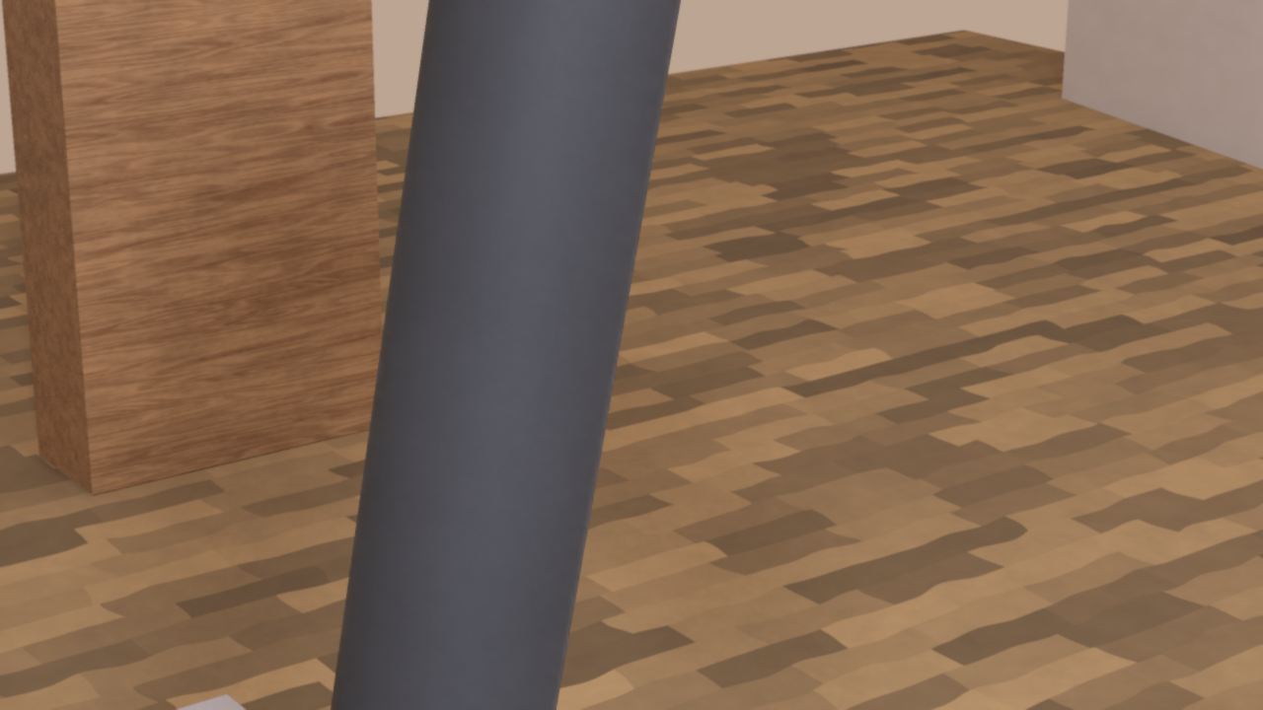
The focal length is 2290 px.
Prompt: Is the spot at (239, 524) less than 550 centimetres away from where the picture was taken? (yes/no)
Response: yes

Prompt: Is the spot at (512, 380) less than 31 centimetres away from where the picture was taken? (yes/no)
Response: no

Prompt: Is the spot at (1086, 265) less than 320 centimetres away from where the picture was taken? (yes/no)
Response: no

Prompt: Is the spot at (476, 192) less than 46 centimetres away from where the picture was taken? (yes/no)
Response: no

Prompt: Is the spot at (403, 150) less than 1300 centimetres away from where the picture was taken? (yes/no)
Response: yes

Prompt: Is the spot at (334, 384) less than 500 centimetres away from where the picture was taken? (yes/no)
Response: yes

